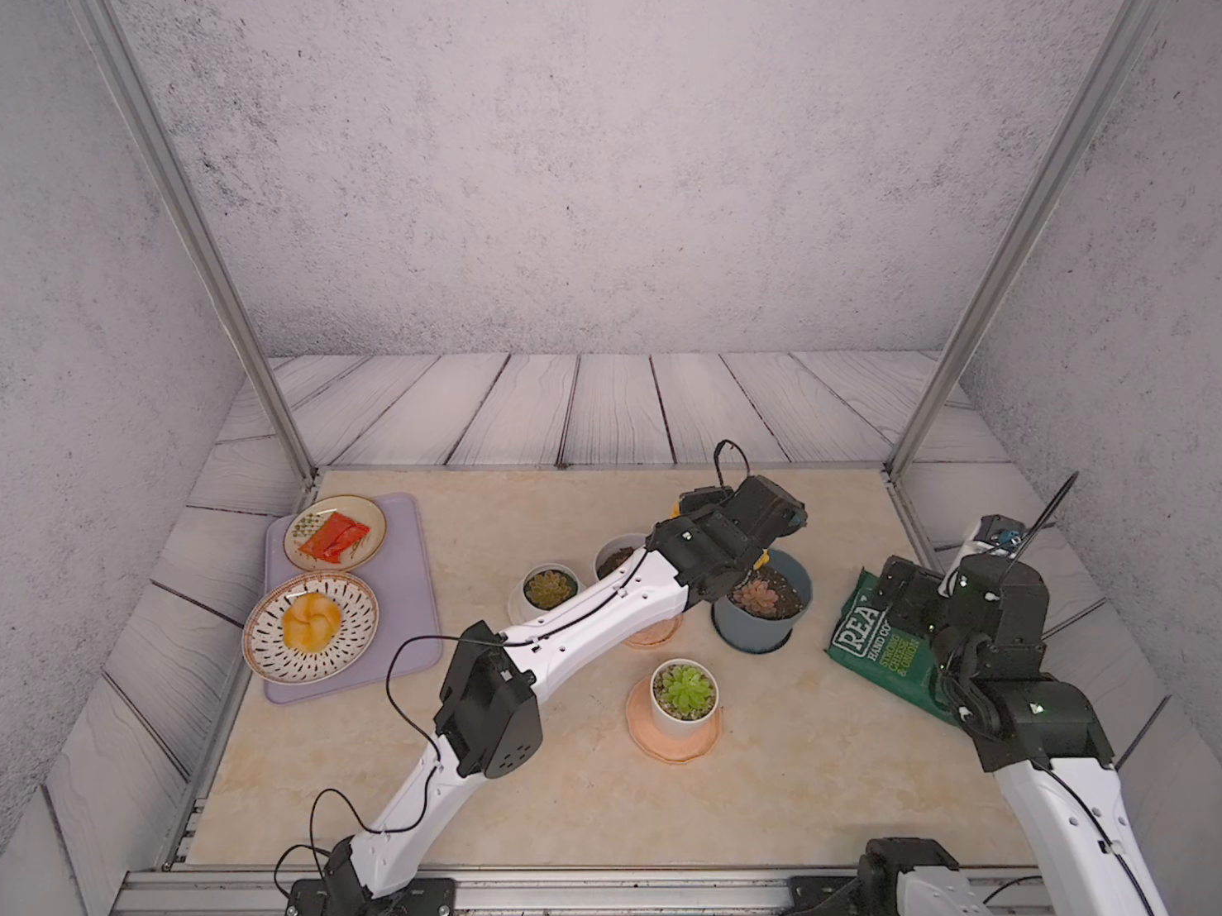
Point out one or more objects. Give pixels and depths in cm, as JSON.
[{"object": "blue-grey succulent pot", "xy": [761, 613], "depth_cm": 91.3}, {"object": "patterned white bowl", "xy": [311, 627], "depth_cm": 96.4}, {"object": "large white succulent pot", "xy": [622, 544], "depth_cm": 98.2}, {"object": "white pot green succulent", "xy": [684, 692], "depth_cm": 81.5}, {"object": "beige plate", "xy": [307, 518], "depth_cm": 112.7}, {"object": "green snack bag", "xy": [862, 636], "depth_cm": 96.1}]
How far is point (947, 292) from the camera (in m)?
0.996
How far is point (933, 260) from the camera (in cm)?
95.4
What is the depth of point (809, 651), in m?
0.963
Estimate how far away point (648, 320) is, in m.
1.031
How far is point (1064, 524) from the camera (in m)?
0.859
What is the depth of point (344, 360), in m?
1.085
